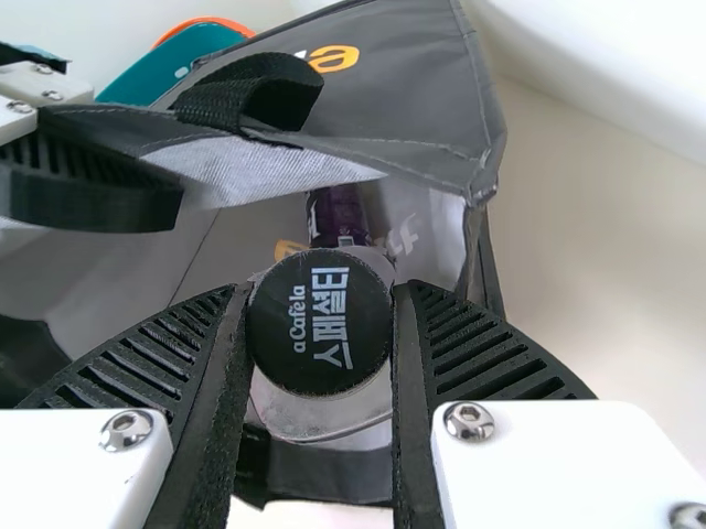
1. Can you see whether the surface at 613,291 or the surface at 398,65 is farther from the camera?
Between the surface at 613,291 and the surface at 398,65, the object deeper in the scene is the surface at 613,291.
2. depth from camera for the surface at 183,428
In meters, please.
The range from the camera to the surface at 183,428 is 0.070 metres.
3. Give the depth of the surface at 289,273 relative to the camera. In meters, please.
The distance from the camera to the surface at 289,273 is 0.108 metres.
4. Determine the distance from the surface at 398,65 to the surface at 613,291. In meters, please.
distance from the surface at 398,65 to the surface at 613,291 is roughly 0.240 metres
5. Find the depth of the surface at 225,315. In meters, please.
The photo places the surface at 225,315 at a depth of 0.104 metres.
